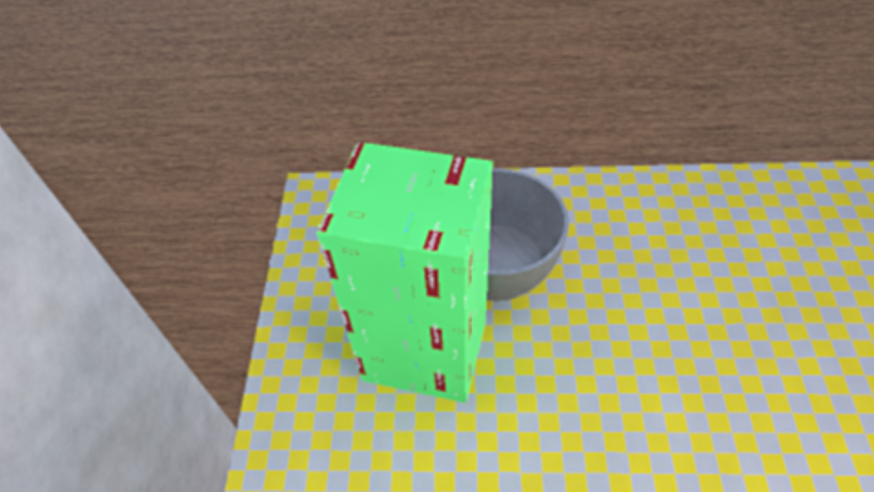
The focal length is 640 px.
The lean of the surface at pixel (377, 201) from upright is 90°.
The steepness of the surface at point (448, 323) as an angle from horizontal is 90°.
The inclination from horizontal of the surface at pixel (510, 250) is 0°.
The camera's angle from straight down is 39°.
